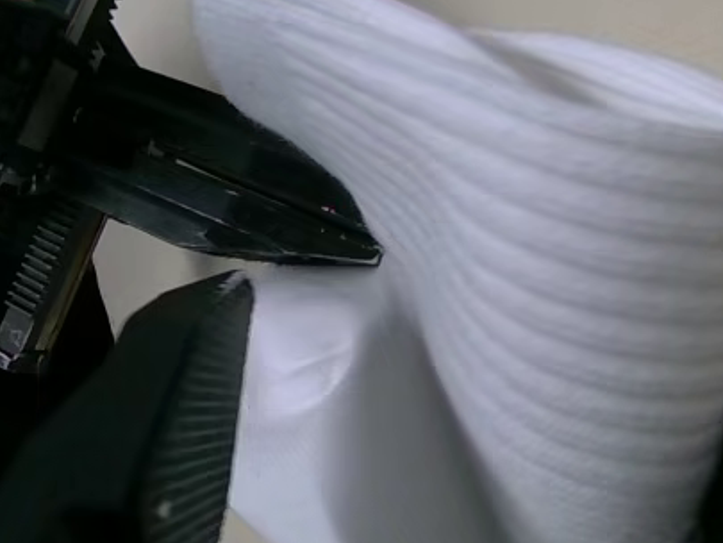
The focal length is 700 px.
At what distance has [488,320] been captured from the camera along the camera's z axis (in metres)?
0.071

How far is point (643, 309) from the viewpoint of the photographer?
0.203ft

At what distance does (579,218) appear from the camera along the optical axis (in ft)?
0.200

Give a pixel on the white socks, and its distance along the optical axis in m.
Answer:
(577,315), 0.063 m

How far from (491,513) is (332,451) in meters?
0.033

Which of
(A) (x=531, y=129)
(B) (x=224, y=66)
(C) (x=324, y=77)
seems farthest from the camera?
(B) (x=224, y=66)

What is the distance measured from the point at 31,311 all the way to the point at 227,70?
79mm

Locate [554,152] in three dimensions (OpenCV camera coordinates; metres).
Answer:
(0.017, -0.011, 0.061)

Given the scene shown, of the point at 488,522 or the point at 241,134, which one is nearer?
the point at 488,522

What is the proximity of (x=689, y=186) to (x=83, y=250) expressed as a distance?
0.463 feet

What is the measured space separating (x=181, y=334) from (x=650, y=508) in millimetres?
52

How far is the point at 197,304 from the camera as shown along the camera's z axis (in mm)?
85

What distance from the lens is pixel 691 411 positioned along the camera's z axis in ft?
0.219

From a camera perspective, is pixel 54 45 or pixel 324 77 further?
pixel 54 45

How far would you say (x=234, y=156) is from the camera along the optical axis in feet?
0.459

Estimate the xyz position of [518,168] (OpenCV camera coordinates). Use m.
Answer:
(0.014, -0.009, 0.064)

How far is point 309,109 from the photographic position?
0.109 metres

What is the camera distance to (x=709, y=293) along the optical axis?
0.063 metres
